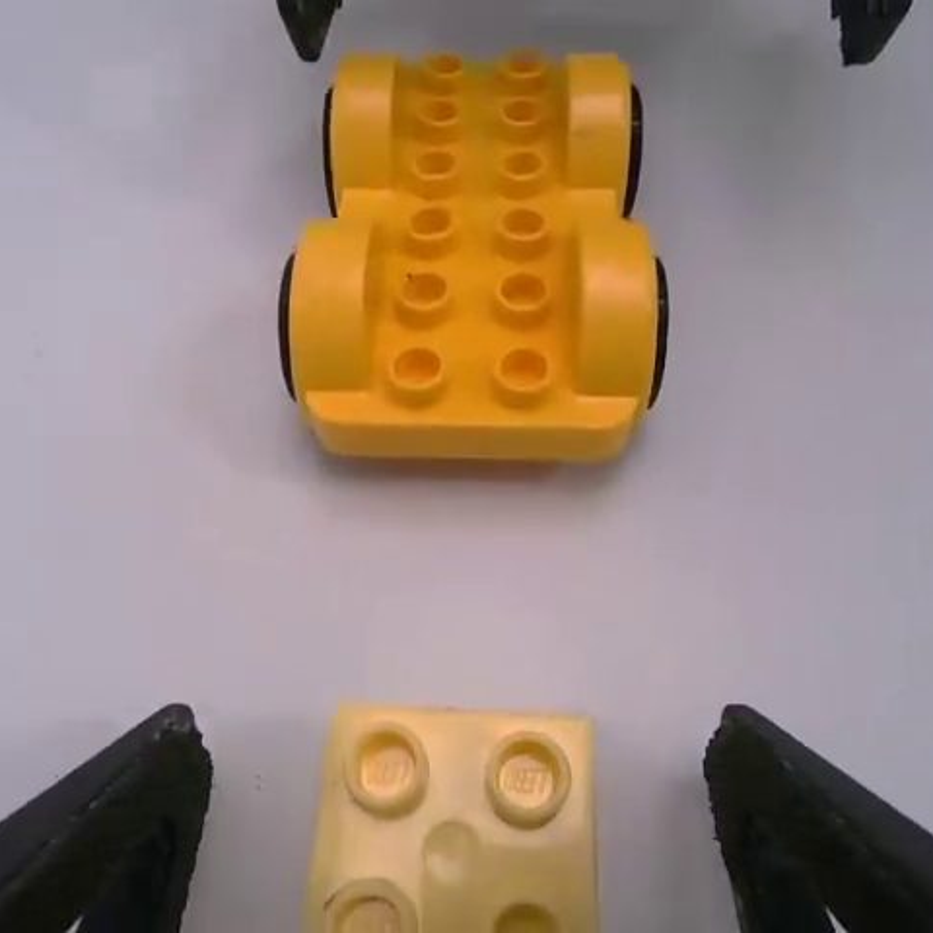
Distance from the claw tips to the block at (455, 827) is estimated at 12 mm.
